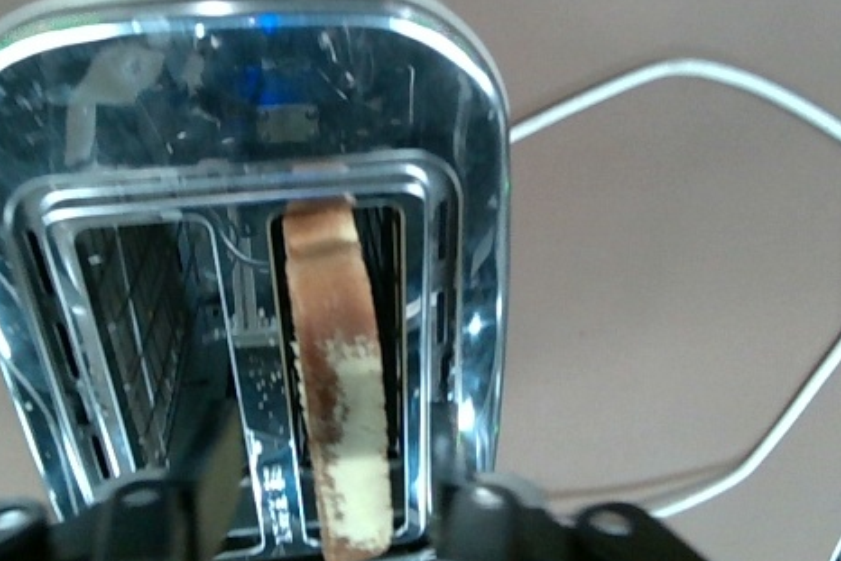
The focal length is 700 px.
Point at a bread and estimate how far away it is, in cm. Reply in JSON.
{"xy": [332, 311], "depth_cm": 17.4}
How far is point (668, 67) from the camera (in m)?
0.380
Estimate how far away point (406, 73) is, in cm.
17.5
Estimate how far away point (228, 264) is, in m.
0.194
